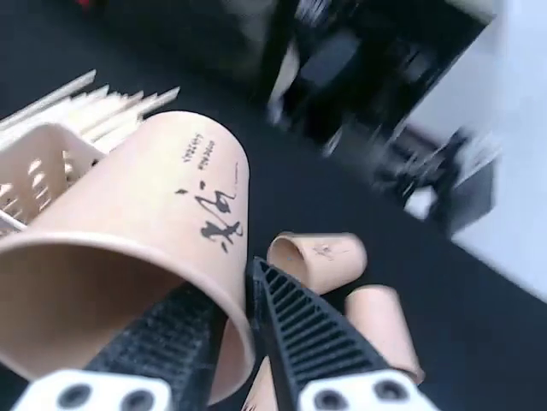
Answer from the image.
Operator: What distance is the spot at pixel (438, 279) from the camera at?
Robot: 0.50 meters
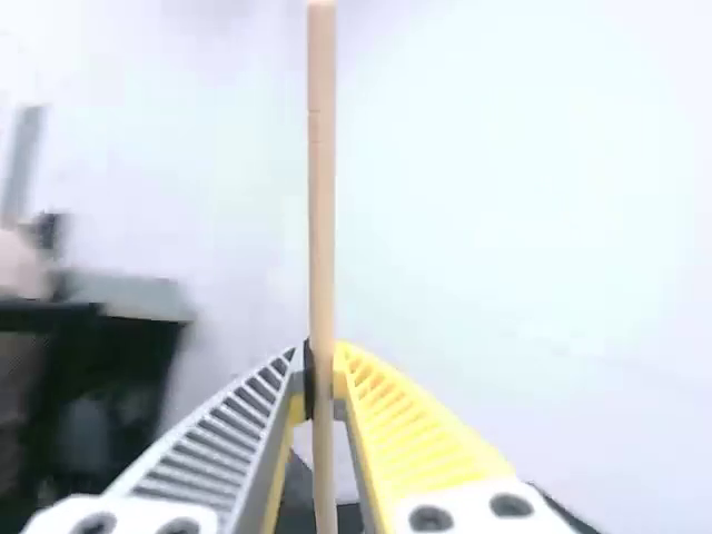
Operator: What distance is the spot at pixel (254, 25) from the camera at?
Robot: 1.41 meters
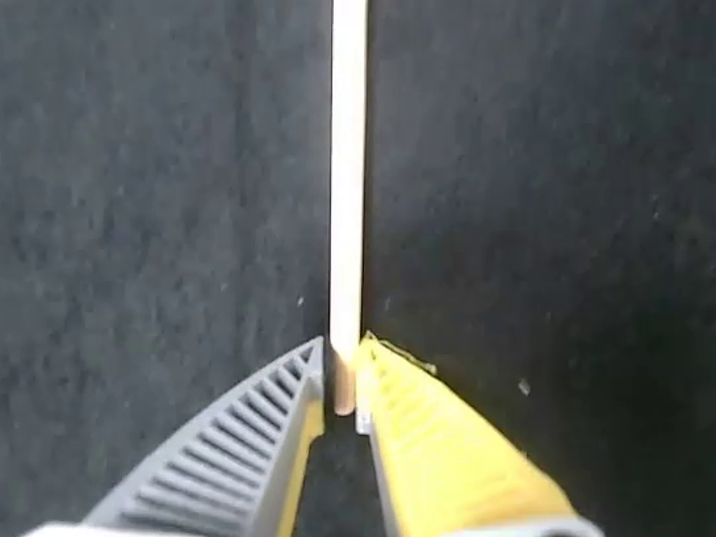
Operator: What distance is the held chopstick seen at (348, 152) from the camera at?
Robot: 0.14 meters
